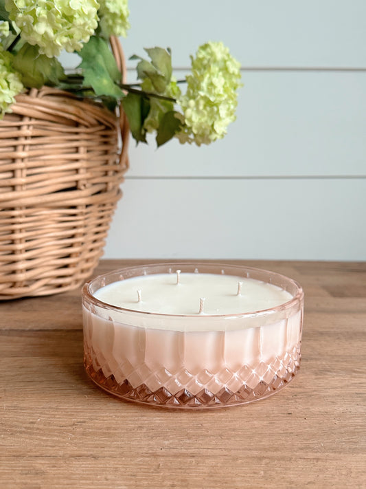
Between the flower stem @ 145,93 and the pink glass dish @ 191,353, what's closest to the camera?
The pink glass dish, it seems.

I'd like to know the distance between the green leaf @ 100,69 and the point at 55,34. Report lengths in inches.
Estimated: 3.3 in.

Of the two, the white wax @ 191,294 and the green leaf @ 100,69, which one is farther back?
That would be the green leaf.

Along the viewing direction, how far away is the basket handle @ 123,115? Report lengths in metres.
Roughly 0.798 m from the viewpoint.

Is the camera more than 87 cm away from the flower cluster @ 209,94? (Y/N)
N

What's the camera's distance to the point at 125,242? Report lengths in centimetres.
Estimated at 100.0 cm.

